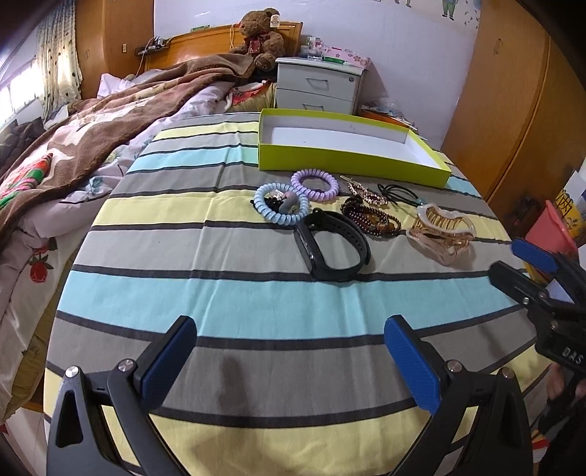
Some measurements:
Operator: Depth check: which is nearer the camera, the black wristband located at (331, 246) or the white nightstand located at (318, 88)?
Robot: The black wristband.
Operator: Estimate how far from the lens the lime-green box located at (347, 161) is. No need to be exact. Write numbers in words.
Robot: Twenty-four centimetres.
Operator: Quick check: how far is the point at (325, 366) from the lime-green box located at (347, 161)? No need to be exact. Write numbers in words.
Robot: Twenty-two centimetres.
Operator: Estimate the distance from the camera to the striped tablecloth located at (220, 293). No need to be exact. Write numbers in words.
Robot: Sixteen centimetres.
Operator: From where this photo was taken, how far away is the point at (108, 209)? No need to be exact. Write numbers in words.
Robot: Twenty centimetres.
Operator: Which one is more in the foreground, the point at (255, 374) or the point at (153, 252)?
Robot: The point at (255, 374).
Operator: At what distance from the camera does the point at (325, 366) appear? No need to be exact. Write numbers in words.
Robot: Thirteen centimetres.
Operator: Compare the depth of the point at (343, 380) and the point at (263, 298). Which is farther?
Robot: The point at (263, 298).
